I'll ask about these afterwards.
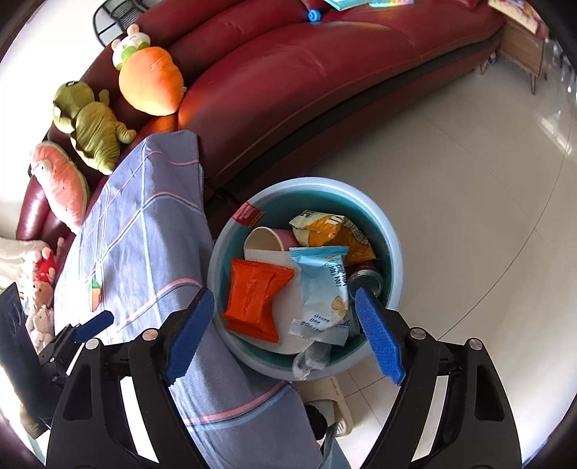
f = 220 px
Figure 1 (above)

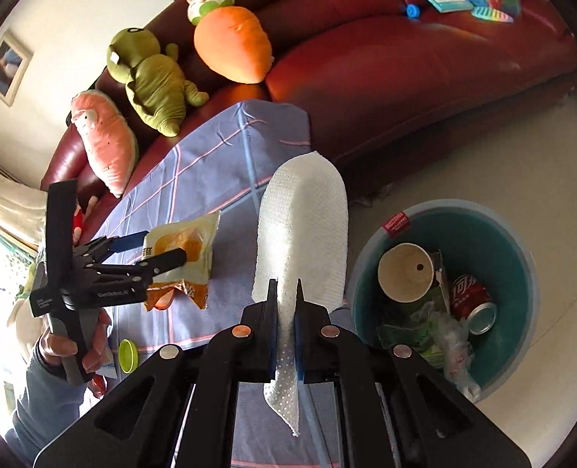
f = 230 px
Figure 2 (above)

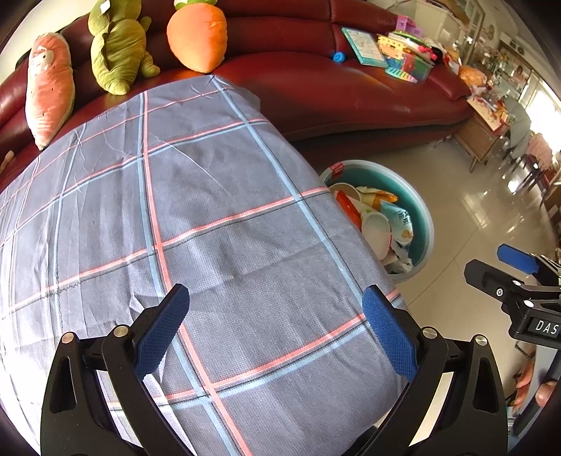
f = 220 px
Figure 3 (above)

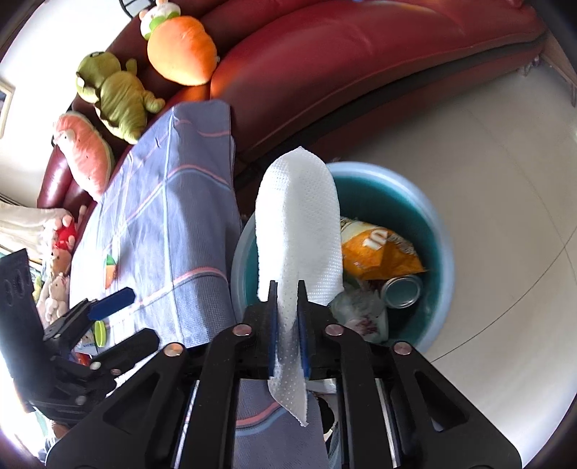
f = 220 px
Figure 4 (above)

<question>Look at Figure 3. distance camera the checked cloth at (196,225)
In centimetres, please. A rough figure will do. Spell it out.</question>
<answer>twenty-two centimetres</answer>
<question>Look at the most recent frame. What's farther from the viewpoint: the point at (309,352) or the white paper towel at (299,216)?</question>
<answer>the white paper towel at (299,216)</answer>
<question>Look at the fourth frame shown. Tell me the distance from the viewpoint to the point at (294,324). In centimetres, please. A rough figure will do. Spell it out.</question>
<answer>ten centimetres</answer>
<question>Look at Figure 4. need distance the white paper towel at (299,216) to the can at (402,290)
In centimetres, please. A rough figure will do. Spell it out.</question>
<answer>nineteen centimetres</answer>
